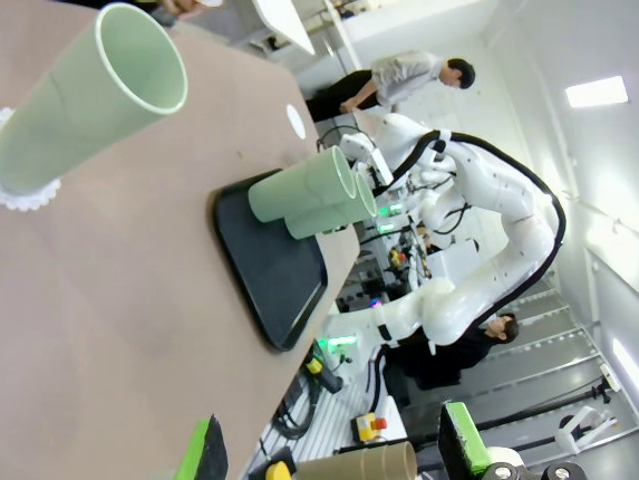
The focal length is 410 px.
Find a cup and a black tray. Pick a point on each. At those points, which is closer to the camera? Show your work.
Cup: at (321, 181), depth ≈ 59.1 cm
Black tray: at (279, 268), depth ≈ 68.6 cm
Compare the depths: 59.1 < 68.6
Answer: cup
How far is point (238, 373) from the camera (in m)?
0.499
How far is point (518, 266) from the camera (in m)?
0.912
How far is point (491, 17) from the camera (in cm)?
358.7
